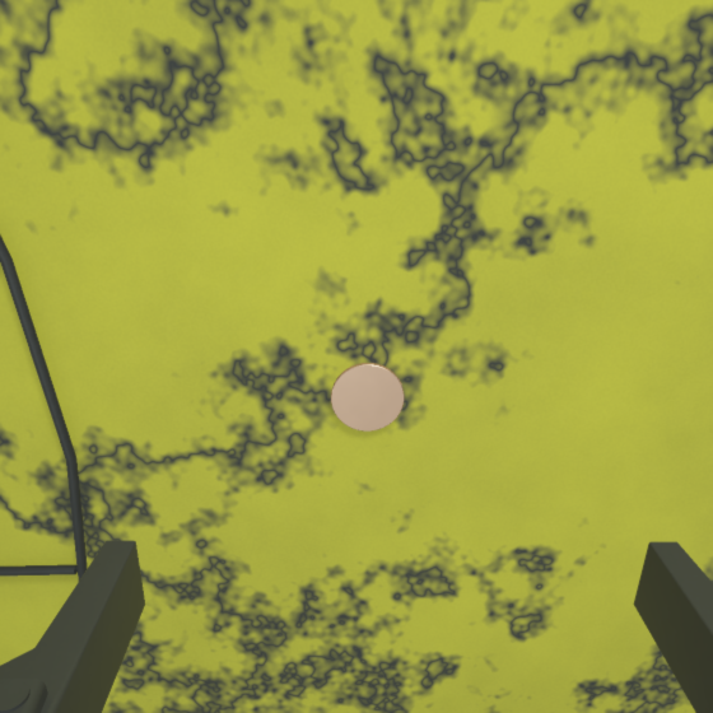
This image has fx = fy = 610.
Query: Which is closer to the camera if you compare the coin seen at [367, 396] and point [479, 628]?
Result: The coin seen at [367, 396]
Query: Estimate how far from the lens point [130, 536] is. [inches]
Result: 7.8 inches
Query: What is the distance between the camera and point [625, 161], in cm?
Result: 16.0 centimetres
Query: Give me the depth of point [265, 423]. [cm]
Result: 18.5 centimetres
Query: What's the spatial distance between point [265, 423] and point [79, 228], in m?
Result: 0.075 metres
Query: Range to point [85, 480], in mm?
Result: 191 millimetres
